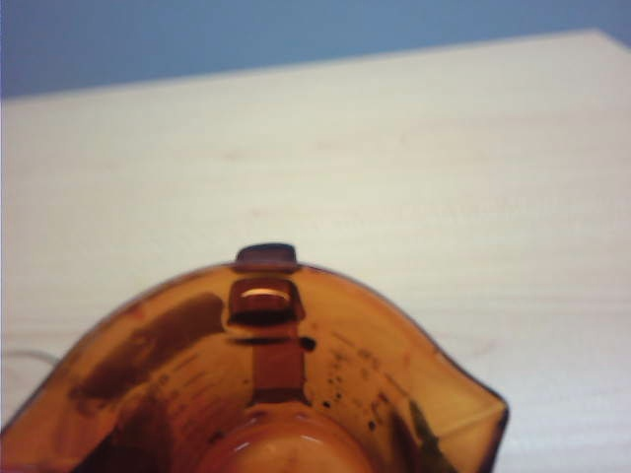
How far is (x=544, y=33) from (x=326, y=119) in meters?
0.27

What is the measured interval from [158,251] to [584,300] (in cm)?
21.5

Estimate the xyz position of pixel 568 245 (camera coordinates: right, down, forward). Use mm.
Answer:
(120, 5, 220)

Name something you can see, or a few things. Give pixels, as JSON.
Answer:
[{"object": "red-brown measuring cup", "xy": [266, 383]}]

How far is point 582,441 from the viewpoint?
0.477ft

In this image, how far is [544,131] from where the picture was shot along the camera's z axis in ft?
1.03

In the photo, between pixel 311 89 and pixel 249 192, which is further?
pixel 311 89

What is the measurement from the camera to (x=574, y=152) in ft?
0.94

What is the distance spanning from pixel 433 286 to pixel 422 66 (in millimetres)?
309

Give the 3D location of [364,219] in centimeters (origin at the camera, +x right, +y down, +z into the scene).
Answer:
(2.5, -0.9, 25.7)

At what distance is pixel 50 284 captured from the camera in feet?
0.80

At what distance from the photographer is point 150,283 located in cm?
23.4

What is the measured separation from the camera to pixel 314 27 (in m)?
0.46

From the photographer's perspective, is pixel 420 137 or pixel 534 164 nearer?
pixel 534 164

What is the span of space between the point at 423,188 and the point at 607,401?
0.497 ft

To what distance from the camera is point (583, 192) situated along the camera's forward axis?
9.91 inches

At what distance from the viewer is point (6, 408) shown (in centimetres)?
18.3

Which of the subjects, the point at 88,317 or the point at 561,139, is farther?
the point at 561,139
